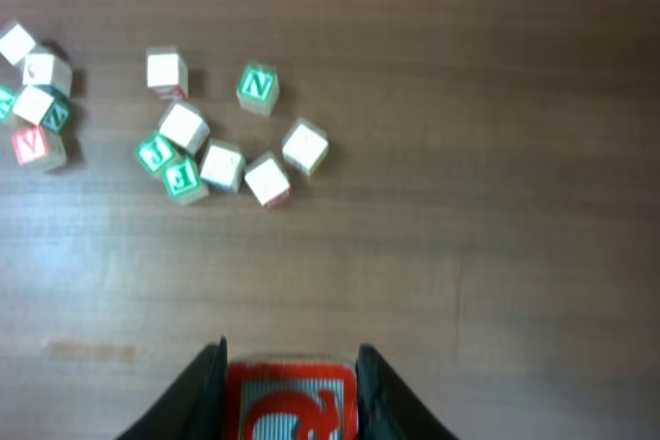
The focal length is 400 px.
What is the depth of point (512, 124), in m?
0.372
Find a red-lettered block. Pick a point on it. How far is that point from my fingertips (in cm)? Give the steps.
Where the fingertips would meet: pixel (291, 364), depth ≈ 9.5 cm
Red-lettered block: pixel (39, 147), depth ≈ 35.9 cm
Forward = object depth - fingertip depth = 35.9 - 9.5 = 26.4 cm
Right of the fingertips ≈ -23.0 cm
Down from the fingertips ≈ -10.1 cm
Straight-line distance = √(forward² + right² + down²) = √(26.4² + (-23.0)² + (-10.1)²) = 36.4 cm
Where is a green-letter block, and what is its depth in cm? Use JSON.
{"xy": [0, 98], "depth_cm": 36.6}
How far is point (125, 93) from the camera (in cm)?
39.4
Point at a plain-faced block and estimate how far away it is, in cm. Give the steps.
Pixel: (182, 124)
Edge pixels: (165, 112), (204, 139)
Apparent size = √((204 - 165)² + (139 - 112)²) = 47 px
Physical size ≈ 4.2 cm
Distance = focal length · physical size / apparent size = 400 · 4.2 / 47 = 35.7 cm
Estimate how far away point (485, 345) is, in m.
0.346
